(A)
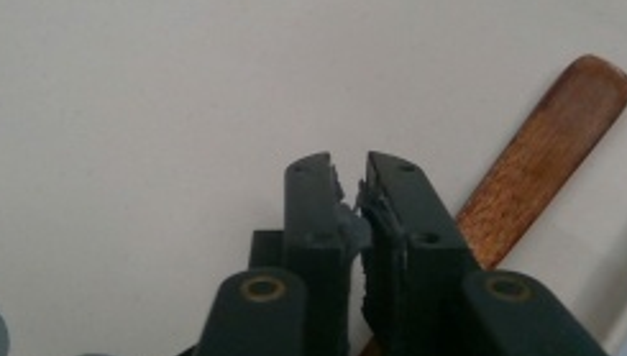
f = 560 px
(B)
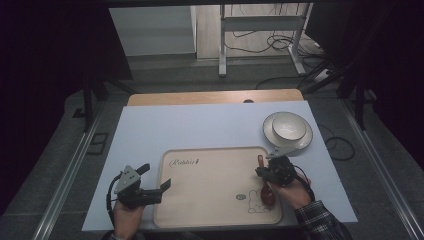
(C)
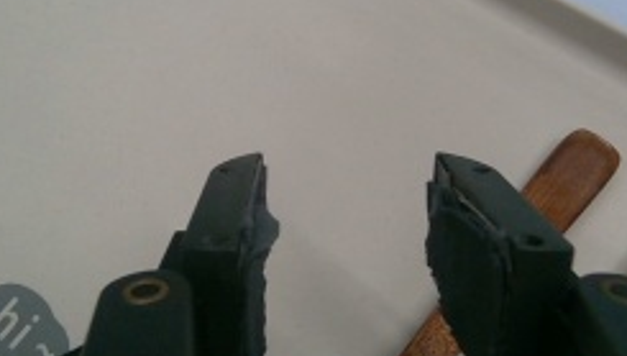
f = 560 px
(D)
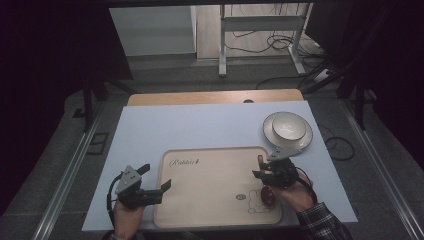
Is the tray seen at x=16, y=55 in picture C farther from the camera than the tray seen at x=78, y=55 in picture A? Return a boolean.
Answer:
true
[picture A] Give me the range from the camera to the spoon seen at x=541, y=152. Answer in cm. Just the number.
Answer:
12.7
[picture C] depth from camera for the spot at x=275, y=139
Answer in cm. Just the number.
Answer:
17.2
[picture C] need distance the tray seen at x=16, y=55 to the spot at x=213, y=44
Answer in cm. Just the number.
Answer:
7.1
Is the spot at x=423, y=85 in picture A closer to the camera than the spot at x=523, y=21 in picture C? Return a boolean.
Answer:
true
